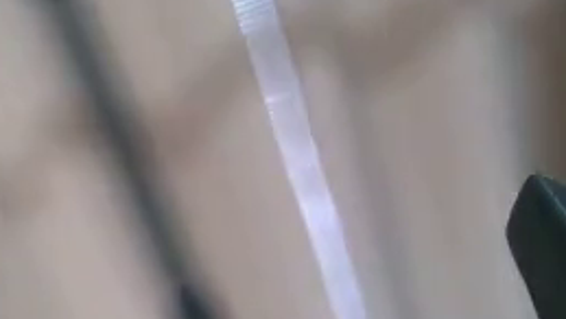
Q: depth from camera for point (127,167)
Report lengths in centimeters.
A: About 69.7 centimeters.
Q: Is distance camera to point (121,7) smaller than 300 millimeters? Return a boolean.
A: false
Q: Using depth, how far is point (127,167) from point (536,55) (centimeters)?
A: It comes to 42.2 centimeters.
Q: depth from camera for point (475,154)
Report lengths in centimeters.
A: Point (475,154) sits about 78.2 centimeters away.
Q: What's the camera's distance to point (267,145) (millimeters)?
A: Point (267,145) sits about 714 millimeters away.
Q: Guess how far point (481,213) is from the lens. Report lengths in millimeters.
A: The depth is 815 millimeters.
